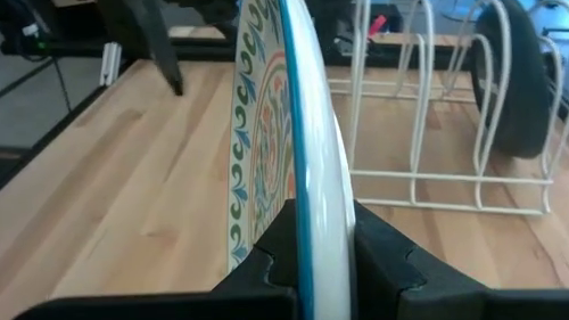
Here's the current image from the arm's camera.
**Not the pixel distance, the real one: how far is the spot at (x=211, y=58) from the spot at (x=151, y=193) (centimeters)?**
Best guess: 36.2 cm.

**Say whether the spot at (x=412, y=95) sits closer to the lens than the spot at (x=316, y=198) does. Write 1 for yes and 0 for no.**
0

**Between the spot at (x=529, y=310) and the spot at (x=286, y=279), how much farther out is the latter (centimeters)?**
Around 2.9 cm, I think.

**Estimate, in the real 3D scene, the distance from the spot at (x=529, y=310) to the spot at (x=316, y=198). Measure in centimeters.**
That's roughly 4.3 cm.

